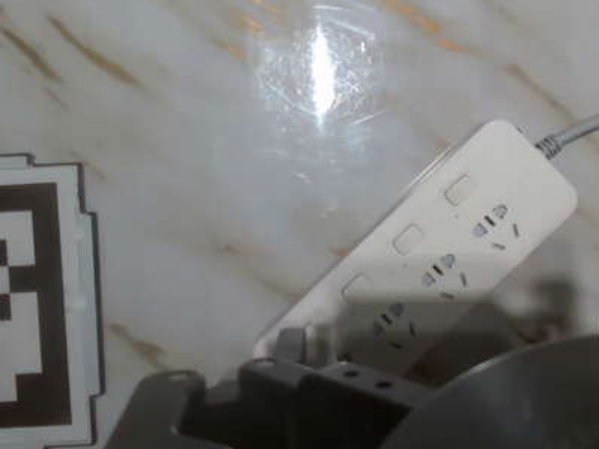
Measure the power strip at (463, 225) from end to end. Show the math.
True size ≈ 17.9 cm
Endpoints: (321, 359), (540, 153)
Size in pixels = sqrt((540 - 321)^2 + (359 - 153)^2) = 301 px
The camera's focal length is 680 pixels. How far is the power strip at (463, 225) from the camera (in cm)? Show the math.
Distance = focal length * true size / size in pixels = 680 * 17.9 / 301 = 40.4 cm
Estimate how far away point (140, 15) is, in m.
0.427
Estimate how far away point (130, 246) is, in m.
0.431
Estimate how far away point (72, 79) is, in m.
0.428
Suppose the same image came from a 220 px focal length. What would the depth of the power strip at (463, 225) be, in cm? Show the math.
Distance = focal length * true size / size in pixels = 220 * 17.9 / 301 = 13.1 cm
